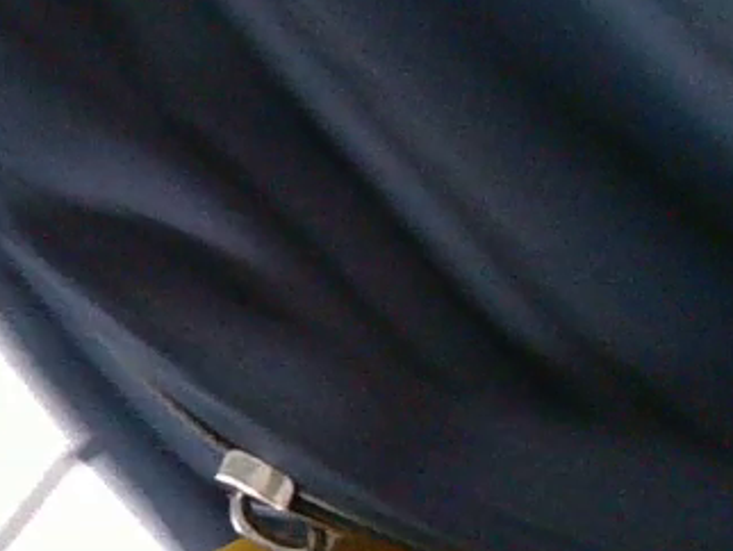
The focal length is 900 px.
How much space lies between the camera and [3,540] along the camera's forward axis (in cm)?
18.4

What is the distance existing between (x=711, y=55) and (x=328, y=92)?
50 millimetres

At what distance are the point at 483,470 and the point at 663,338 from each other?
0.034 metres

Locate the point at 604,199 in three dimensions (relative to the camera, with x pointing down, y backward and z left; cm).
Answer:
(-1.0, -12.3, -3.2)

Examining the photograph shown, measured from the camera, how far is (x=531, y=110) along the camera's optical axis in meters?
0.126

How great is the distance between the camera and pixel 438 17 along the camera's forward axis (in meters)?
0.130

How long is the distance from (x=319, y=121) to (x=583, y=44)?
0.124ft

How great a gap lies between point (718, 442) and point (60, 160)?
3.95 inches

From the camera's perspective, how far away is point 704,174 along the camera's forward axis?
0.120 m

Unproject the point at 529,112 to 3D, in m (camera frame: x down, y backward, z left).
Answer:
(-0.023, -0.126, -0.022)

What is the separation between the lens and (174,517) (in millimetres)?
163

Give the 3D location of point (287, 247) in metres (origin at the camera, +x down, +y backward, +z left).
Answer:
(-0.004, -0.121, 0.011)

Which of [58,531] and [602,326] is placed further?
[58,531]

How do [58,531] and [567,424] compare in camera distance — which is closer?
[567,424]

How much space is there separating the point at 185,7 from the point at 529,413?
7.9cm

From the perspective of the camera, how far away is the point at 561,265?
12.0cm

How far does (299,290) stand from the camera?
0.386ft

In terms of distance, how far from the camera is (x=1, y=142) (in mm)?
137

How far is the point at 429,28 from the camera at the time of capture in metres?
0.130

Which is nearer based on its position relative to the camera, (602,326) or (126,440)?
(602,326)

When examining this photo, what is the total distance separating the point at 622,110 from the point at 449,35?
2.6cm
